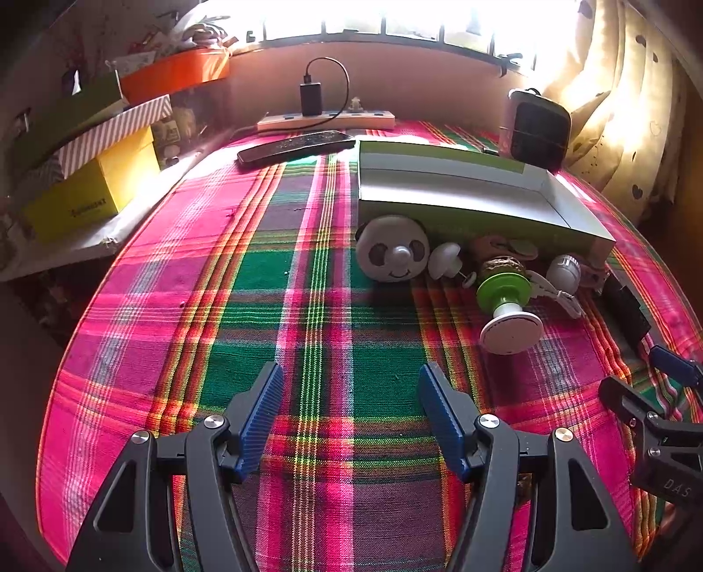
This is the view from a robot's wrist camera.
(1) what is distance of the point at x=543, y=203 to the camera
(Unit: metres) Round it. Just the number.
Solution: 0.25
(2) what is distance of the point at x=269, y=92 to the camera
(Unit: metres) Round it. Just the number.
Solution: 0.48
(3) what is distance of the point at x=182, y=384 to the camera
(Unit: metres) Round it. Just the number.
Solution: 0.12
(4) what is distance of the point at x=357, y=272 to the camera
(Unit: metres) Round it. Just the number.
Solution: 0.17
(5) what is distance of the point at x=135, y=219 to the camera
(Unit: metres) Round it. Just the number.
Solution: 0.24
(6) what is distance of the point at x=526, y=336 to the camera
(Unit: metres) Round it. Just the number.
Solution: 0.11
